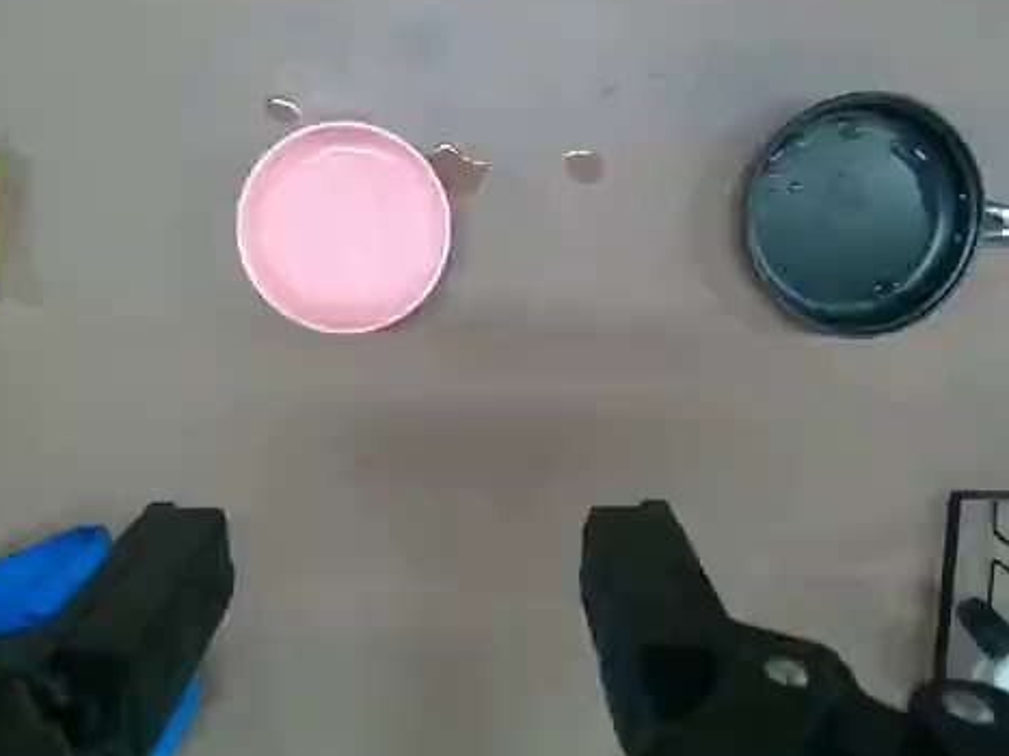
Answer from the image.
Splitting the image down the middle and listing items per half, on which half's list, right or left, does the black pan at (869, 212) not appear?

Left

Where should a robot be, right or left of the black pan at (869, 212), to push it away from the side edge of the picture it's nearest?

Right

